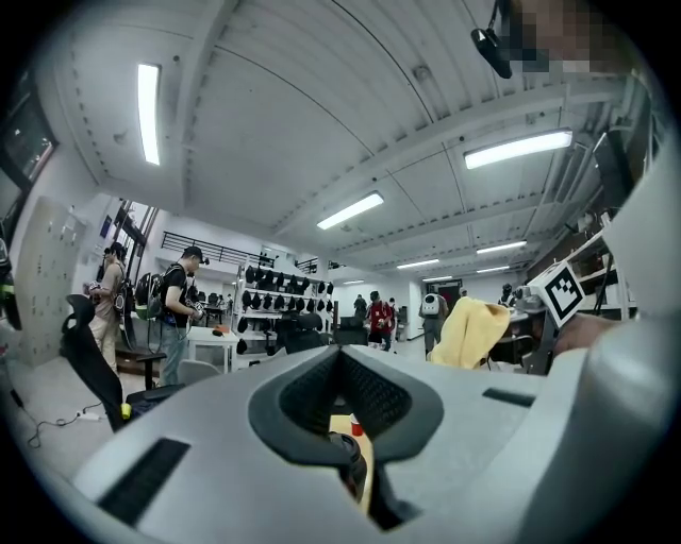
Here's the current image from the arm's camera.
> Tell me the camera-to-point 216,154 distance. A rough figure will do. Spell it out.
one hundred forty-six centimetres
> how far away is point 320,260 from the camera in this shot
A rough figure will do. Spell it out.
four hundred forty centimetres
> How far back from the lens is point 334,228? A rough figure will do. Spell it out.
three hundred forty-six centimetres
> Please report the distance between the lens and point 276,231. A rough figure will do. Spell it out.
three hundred thirty-one centimetres
